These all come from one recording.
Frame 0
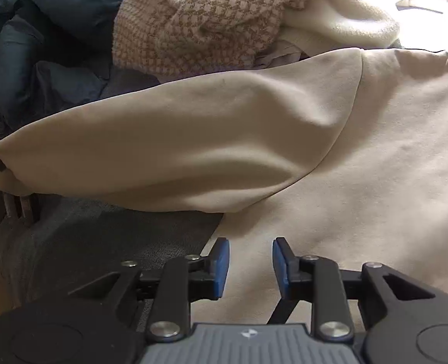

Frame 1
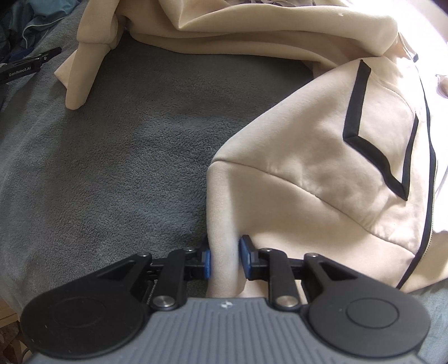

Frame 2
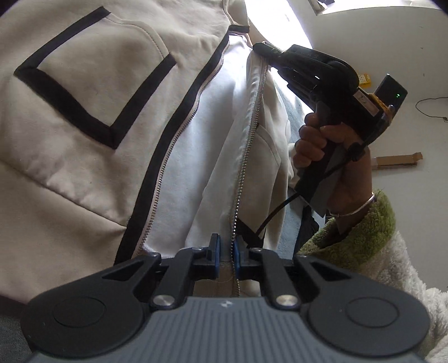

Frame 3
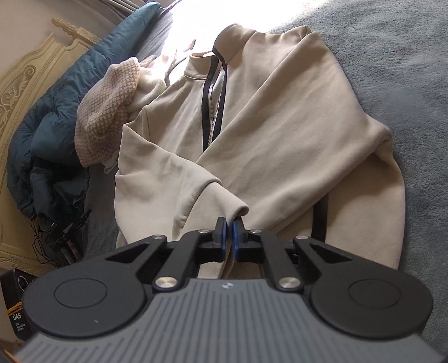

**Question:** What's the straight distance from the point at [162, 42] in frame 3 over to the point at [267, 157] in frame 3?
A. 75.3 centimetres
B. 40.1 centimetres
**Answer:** A. 75.3 centimetres

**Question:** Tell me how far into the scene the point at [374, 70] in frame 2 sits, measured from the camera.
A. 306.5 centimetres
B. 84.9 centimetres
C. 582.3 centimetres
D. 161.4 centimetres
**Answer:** D. 161.4 centimetres

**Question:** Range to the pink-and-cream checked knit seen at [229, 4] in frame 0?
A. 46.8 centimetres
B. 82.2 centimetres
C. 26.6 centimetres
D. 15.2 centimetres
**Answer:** C. 26.6 centimetres

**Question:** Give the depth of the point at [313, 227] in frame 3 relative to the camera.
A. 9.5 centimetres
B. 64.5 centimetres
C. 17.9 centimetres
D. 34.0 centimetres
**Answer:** C. 17.9 centimetres

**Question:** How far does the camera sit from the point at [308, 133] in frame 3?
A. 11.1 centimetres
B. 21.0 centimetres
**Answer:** B. 21.0 centimetres

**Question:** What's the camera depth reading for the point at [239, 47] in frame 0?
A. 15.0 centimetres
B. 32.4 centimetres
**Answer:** B. 32.4 centimetres

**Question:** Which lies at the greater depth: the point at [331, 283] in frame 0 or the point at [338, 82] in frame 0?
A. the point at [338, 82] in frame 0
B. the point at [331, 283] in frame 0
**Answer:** A. the point at [338, 82] in frame 0

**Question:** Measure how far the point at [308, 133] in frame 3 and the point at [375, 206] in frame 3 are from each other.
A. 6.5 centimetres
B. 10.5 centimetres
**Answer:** B. 10.5 centimetres

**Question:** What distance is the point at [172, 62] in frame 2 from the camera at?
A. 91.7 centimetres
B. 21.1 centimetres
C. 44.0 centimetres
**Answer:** B. 21.1 centimetres

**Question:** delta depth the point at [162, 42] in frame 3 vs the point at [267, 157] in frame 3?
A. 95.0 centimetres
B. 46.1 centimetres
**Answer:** B. 46.1 centimetres

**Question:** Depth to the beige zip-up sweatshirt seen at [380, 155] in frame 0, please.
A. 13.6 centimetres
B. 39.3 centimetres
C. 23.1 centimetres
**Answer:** C. 23.1 centimetres

